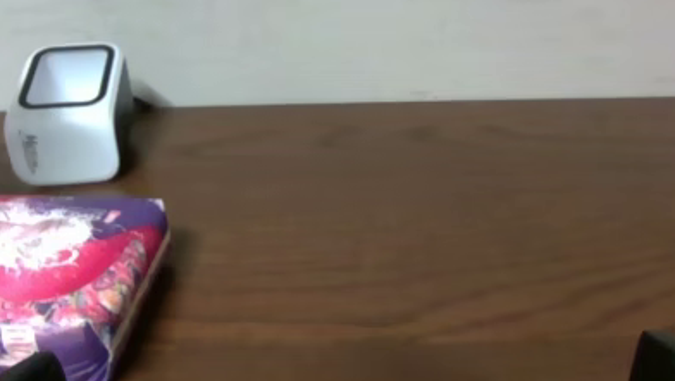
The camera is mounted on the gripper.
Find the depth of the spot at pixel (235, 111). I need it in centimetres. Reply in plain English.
Roughly 59.8 centimetres.
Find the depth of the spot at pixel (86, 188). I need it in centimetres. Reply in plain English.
Roughly 46.8 centimetres.
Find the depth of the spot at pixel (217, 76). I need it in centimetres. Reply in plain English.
Roughly 59.3 centimetres.
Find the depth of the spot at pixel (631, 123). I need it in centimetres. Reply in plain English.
Roughly 56.3 centimetres.
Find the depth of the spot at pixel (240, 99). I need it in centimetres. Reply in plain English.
Roughly 60.7 centimetres.
